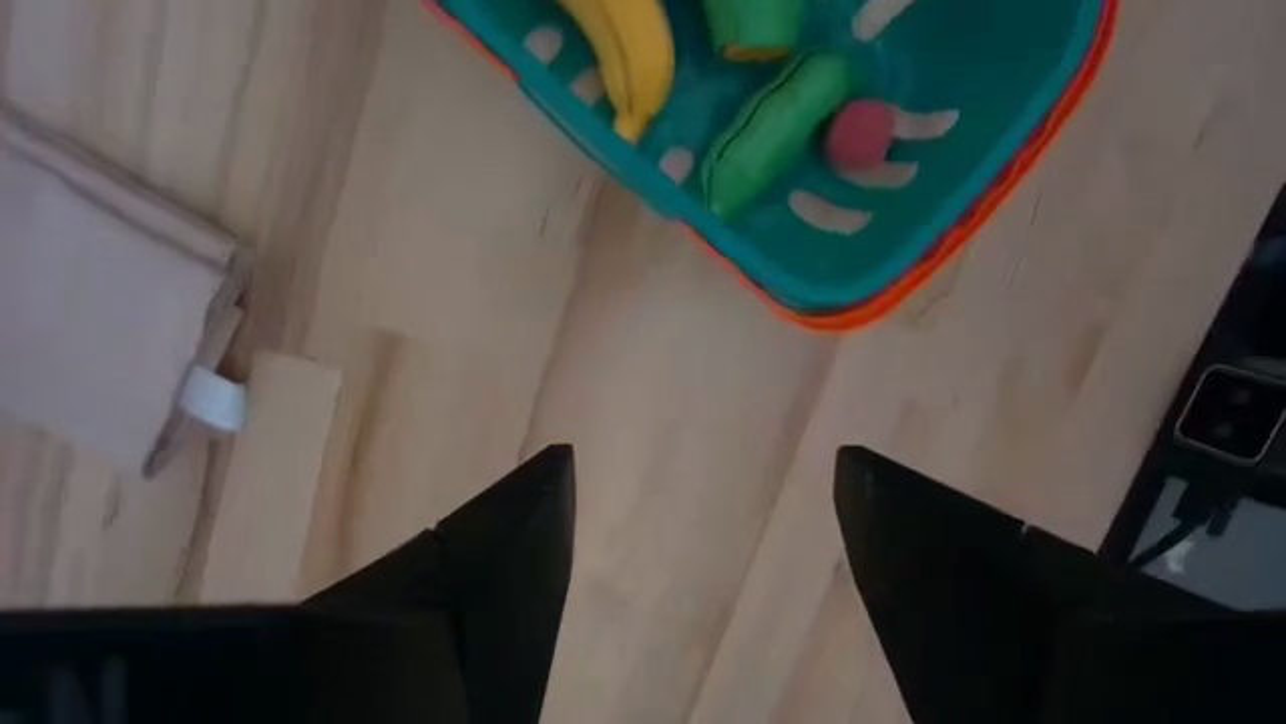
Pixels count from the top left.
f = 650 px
[INFO] the red ball at (x=861, y=133) physical width: 0.03 m.
[INFO] est. distance the yellow banana at (x=625, y=57) to the green pod at (x=774, y=131): 0.07 m.
[INFO] measured depth of the yellow banana at (x=625, y=57): 0.27 m.
